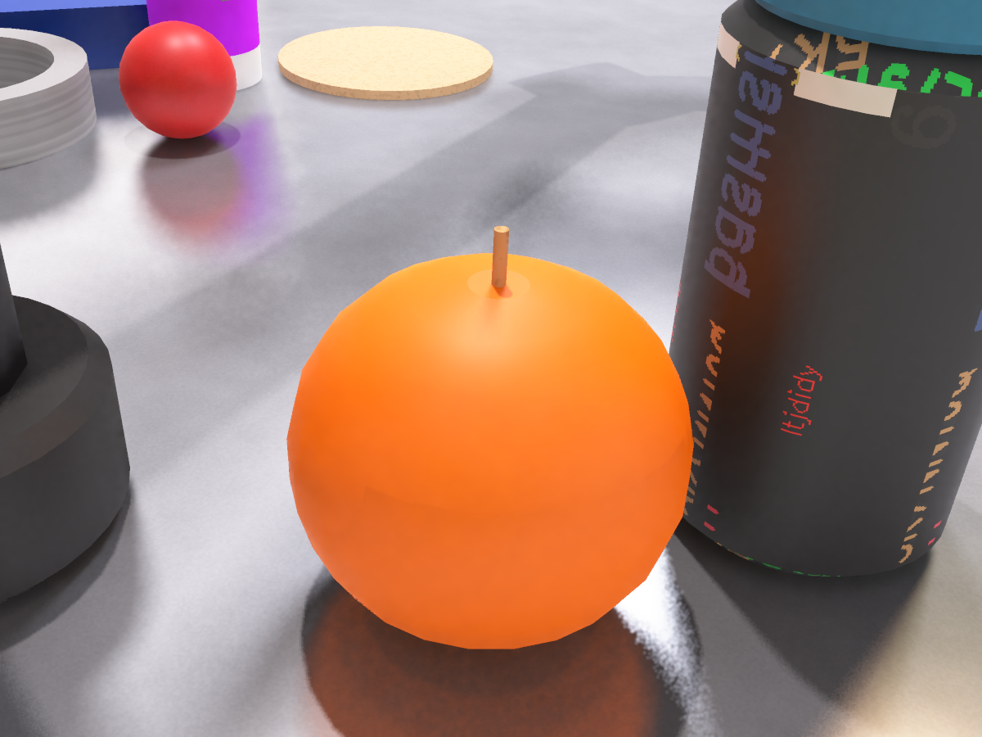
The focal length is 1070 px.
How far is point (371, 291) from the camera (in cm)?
19.1
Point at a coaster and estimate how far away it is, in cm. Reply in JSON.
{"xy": [385, 63], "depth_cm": 49.0}
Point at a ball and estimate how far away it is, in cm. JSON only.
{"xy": [177, 79], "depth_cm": 38.5}
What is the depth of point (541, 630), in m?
0.18
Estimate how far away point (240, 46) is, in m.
0.46
